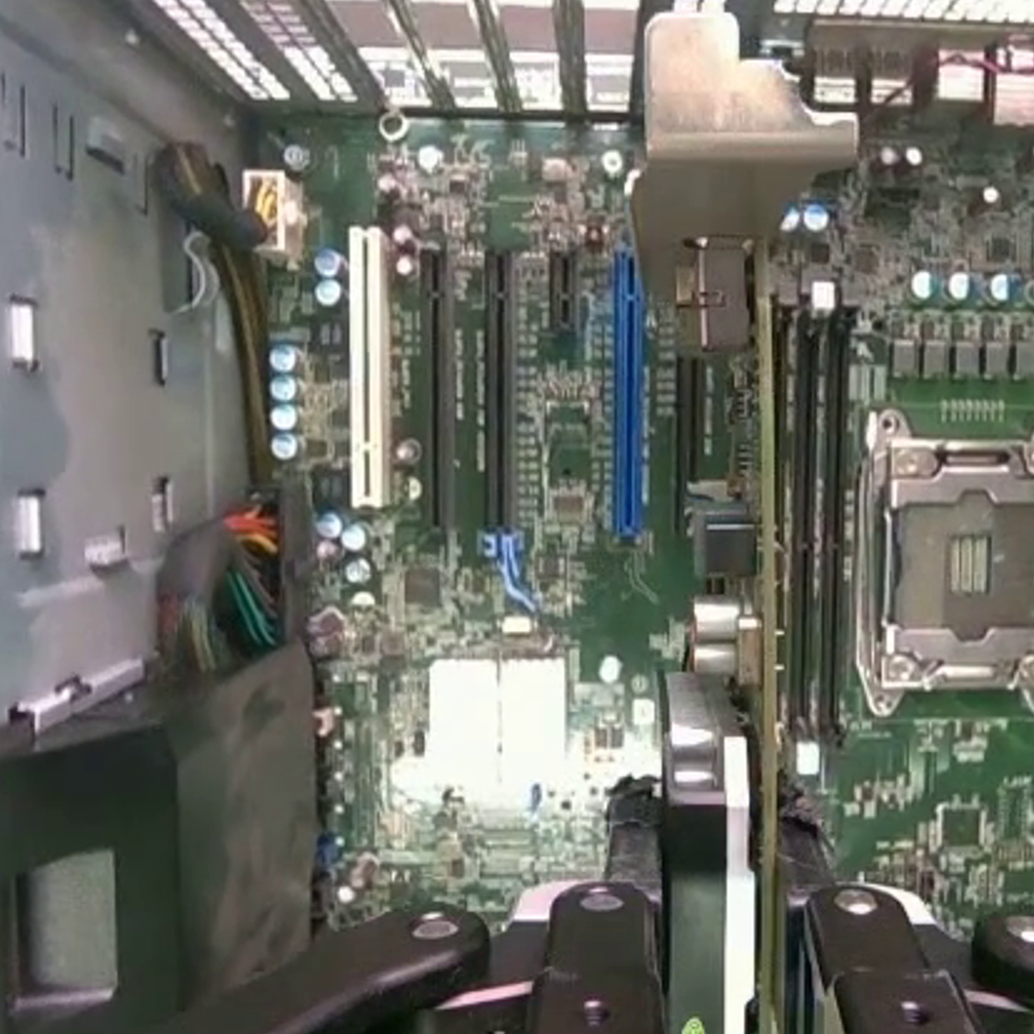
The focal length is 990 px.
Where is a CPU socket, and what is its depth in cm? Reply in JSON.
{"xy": [967, 538], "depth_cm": 33.0}
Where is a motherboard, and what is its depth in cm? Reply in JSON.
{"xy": [1000, 385], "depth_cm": 32.9}
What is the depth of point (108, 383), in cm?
23.1
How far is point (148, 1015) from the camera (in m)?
0.20
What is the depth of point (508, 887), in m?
0.33
